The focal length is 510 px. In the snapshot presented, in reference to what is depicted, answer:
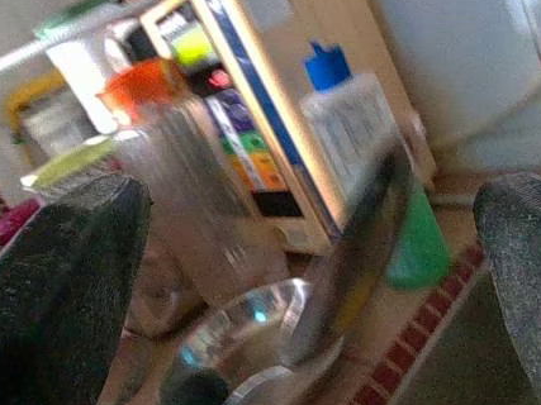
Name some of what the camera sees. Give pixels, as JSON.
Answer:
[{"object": "spoon", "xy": [356, 237]}]

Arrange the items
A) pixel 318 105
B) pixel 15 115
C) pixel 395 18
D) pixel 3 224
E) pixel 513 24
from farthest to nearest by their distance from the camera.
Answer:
1. pixel 15 115
2. pixel 3 224
3. pixel 395 18
4. pixel 513 24
5. pixel 318 105

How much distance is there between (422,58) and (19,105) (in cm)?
64.5

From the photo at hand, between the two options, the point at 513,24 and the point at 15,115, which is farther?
the point at 15,115

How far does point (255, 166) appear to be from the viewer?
1.547 feet

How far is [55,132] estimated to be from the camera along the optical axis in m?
0.813

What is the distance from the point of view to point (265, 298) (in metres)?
0.450

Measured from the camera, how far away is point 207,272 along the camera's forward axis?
511 mm

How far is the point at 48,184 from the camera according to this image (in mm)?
501

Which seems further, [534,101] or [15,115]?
[15,115]

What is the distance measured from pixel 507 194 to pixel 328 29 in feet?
1.190

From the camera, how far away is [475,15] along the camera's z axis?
1.431 ft

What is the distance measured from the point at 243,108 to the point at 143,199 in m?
0.344

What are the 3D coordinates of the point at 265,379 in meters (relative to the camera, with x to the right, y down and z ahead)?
(-0.004, 0.134, 0.396)

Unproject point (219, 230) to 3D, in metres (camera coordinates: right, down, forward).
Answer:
(-0.048, 0.027, 0.491)

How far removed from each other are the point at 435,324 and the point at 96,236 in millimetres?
348

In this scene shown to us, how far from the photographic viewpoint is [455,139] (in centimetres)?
51.2

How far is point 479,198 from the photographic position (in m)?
0.098
